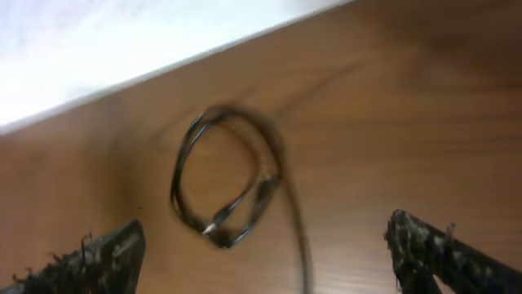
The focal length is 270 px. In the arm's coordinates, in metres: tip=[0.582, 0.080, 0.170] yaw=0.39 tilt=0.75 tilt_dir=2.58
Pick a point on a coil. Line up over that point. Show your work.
Coil: at (228, 175)
Going straight down, the gripper lands at: (348, 209)
Offset right in the image ≈ -0.134 m
Offset up in the image ≈ 0.034 m
Image right, in the arm's axes = (cos(yaw), sin(yaw)) = (cos(0.39), sin(0.39)) = (0.925, 0.380)
Image up, in the arm's axes = (-sin(yaw), cos(yaw)) = (-0.380, 0.925)
Move = offset right × image right + offset up × image up = -0.134 × (0.925, 0.380) + 0.034 × (-0.380, 0.925) = (-0.137, -0.019) m
Target = tip + move = (0.582, 0.080) + (-0.137, -0.019) = (0.445, 0.061) m
Length of the move = √((-0.137)² + (-0.019)²) = 0.138 m
Already lined up (within 0.02 m)? 0.138 ≥ 0.02, so no
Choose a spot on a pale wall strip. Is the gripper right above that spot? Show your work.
Pale wall strip: at (122, 49)
Going straight down, the gripper lands at: (348, 209)
Offset right in the image ≈ -0.254 m
Offset up in the image ≈ 0.193 m
Image right, in the arm's axes = (cos(yaw), sin(yaw)) = (cos(0.39), sin(0.39)) = (0.925, 0.380)
Image up, in the arm's axes = (-sin(yaw), cos(yaw)) = (-0.380, 0.925)
Move = offset right × image right + offset up × image up = -0.254 × (0.925, 0.380) + 0.193 × (-0.380, 0.925) = (-0.308, 0.082) m
Target = tip + move = (0.582, 0.080) + (-0.308, 0.082) = (0.274, 0.162) m
Length of the move = √((-0.308)² + 0.082²) = 0.319 m
Lined up (within 0.02 m)? 0.319 ≥ 0.02, so no
